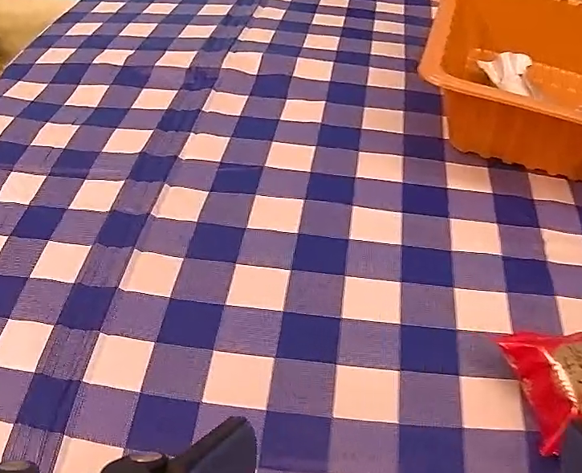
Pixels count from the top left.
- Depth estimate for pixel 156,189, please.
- 35.2 cm
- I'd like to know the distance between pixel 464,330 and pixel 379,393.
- 5.8 cm
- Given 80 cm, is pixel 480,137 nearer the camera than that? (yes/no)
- yes
